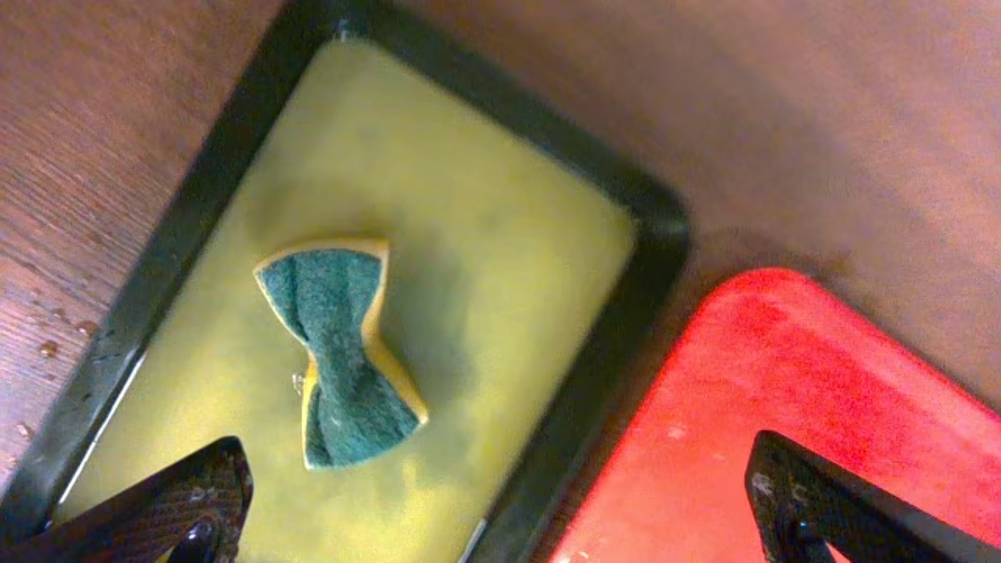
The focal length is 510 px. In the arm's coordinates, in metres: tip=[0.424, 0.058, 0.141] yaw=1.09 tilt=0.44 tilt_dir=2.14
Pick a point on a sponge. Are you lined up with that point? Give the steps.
Sponge: pixel (321, 280)
Spot straight below the gripper: (429, 328)
Error right in the image ≈ -0.045 m
Error up in the image ≈ 0.025 m
Image right, in the arm's axes = (cos(yaw), sin(yaw)) = (cos(1.09), sin(1.09)) = (0.462, 0.887)
Image up, in the arm's axes = (-sin(yaw), cos(yaw)) = (-0.887, 0.462)
Move = error right * image right + error up * image up = -0.045 * (0.462, 0.887) + 0.025 * (-0.887, 0.462) = (-0.043, -0.028) m
Goal = tip + move = (0.424, 0.058) + (-0.043, -0.028) = (0.381, 0.030) m
Length of the move = sqrt((-0.043)^2 + (-0.028)^2) = 0.051 m
Lined up (within 0.02 m)? 0.051 >= 0.02, so no
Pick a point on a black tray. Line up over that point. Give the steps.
Black tray: pixel (315, 22)
Spot straight below the gripper: (429, 328)
Error right in the image ≈ -0.047 m
Error up in the image ≈ 0.130 m
Image right, in the arm's axes = (cos(yaw), sin(yaw)) = (cos(1.09), sin(1.09)) = (0.462, 0.887)
Image up, in the arm's axes = (-sin(yaw), cos(yaw)) = (-0.887, 0.462)
Move = error right * image right + error up * image up = -0.047 * (0.462, 0.887) + 0.130 * (-0.887, 0.462) = (-0.137, 0.018) m
Goal = tip + move = (0.424, 0.058) + (-0.137, 0.018) = (0.287, 0.076) m
Length of the move = sqrt((-0.137)^2 + 0.018^2) = 0.138 m
Lined up already (within 0.02 m)? 0.138 >= 0.02, so no
